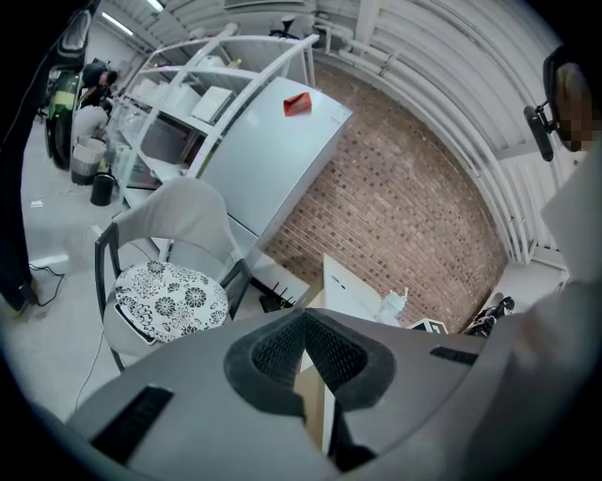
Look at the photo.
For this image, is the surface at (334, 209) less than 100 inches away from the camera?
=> yes
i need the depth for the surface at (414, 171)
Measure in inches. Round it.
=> I'd estimate 45 inches.
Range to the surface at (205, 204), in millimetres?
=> Approximately 539 millimetres.
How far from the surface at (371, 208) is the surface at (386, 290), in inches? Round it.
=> The distance is about 35 inches.
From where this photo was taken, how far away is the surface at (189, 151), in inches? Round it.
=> I'd estimate 50 inches.
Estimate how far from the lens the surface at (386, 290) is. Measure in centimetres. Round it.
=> Roughly 135 centimetres.
